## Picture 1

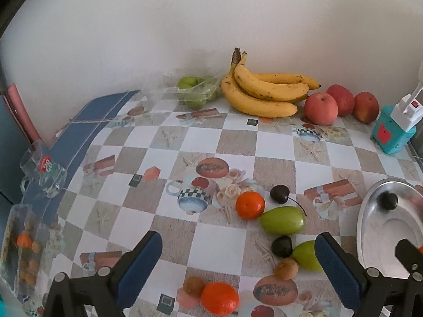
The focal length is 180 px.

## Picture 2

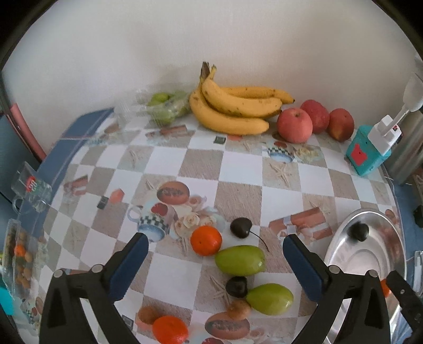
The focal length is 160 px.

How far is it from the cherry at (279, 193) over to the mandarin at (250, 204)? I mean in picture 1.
Straight-line distance, the cherry at (279, 193) to the mandarin at (250, 204): 4.7 centimeters.
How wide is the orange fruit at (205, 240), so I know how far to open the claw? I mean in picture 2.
To fit around the orange fruit at (205, 240), the fingers should spread 3.7 centimeters.
